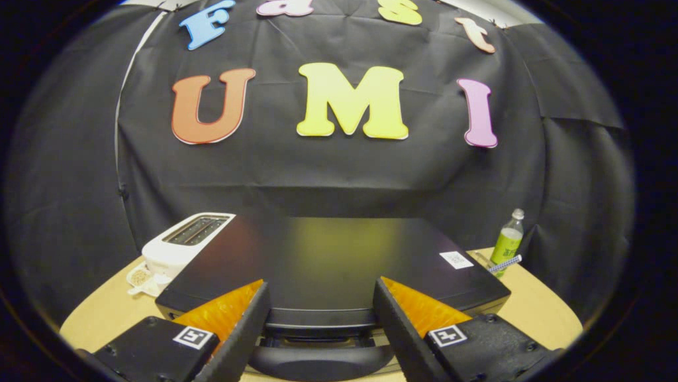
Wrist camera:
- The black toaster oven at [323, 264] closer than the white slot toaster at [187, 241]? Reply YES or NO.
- YES
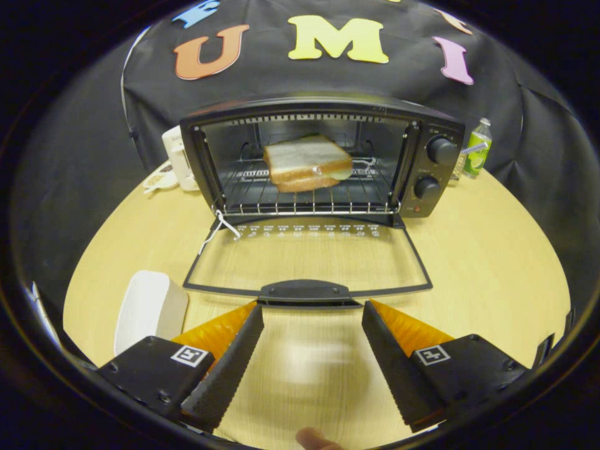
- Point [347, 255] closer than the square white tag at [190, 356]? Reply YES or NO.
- NO
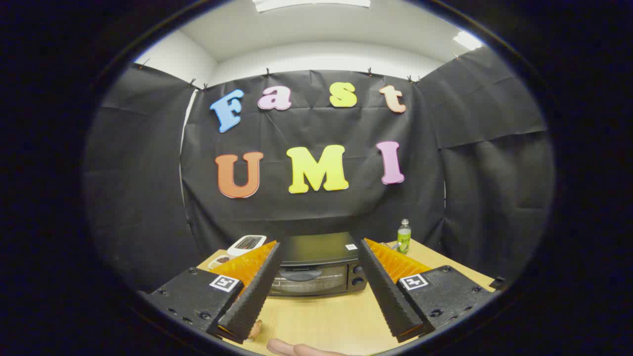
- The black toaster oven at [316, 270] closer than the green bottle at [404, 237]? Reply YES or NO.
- YES
